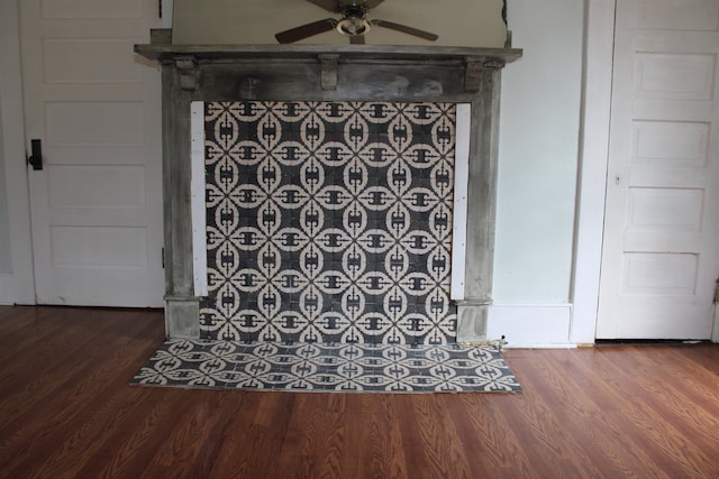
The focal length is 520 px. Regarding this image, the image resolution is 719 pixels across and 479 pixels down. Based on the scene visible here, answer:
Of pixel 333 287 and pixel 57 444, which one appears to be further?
pixel 333 287

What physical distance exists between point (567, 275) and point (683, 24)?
5.20ft

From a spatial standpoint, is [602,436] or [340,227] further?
[340,227]

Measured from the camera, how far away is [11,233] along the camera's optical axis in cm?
368

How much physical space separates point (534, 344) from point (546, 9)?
6.39ft

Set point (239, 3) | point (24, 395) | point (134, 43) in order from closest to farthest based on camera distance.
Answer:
point (24, 395), point (239, 3), point (134, 43)

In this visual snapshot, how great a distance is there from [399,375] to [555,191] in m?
1.42

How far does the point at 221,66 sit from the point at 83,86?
4.03 feet

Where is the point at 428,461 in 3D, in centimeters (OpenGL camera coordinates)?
(26, -82, -195)

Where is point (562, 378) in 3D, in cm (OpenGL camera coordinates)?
(105, -72, -272)

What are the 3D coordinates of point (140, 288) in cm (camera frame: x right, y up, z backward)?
(-153, -35, -369)

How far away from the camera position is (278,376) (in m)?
2.66

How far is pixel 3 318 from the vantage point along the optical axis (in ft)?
11.3

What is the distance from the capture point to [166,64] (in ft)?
9.64

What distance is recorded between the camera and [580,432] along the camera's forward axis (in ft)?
7.14

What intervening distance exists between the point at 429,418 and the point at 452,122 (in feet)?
5.35

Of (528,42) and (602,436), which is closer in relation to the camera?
(602,436)

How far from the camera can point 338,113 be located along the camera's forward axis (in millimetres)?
2980

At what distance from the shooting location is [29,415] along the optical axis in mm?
2209

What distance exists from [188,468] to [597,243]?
8.20ft

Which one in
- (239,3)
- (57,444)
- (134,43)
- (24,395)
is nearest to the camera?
(57,444)

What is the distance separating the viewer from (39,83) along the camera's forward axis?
3549mm

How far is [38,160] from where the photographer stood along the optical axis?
3596 millimetres
